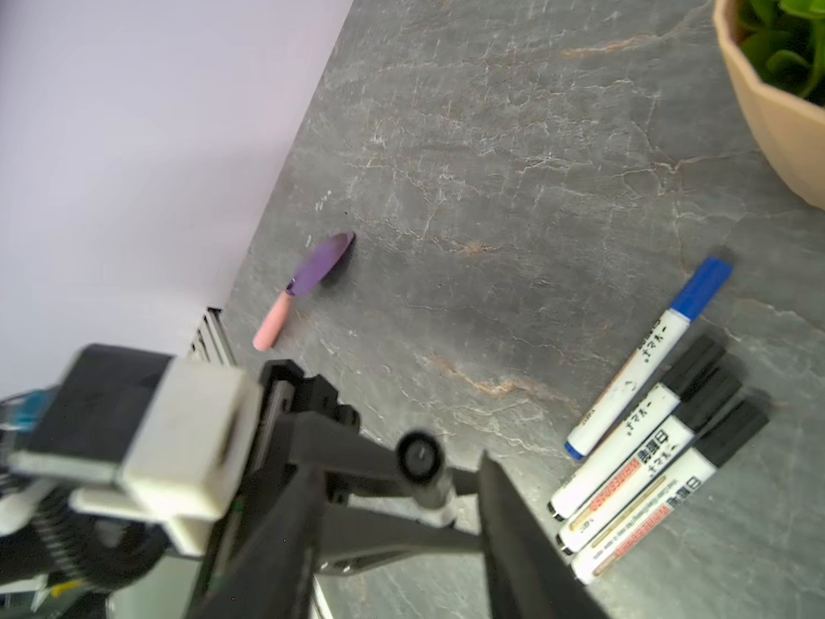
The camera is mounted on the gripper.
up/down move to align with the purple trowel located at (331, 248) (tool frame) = down: 4.1 in
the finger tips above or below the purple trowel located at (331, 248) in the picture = below
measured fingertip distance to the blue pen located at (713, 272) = 8.5 in
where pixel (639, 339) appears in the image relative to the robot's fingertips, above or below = above
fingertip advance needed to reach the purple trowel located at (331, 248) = 14.4 in
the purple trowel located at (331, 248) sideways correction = left: 3.1 in
